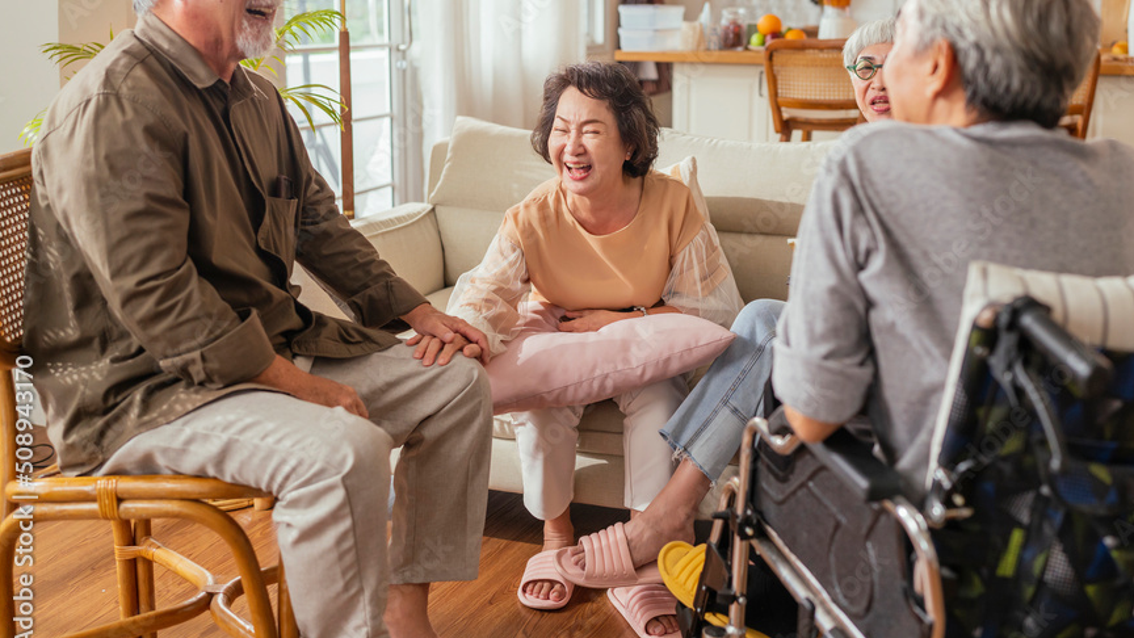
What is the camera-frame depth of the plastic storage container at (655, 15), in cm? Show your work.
Edge pixels: (618, 17), (683, 17)
Physical span parallel to the image plane ≈ 33.3 cm
Span in the image = 683 - 618 = 65 px
Focal length ≈ 1070 px
Depth = focal length × physical span / span in the image = 1070 × 33.3 / 65 = 548.2 cm
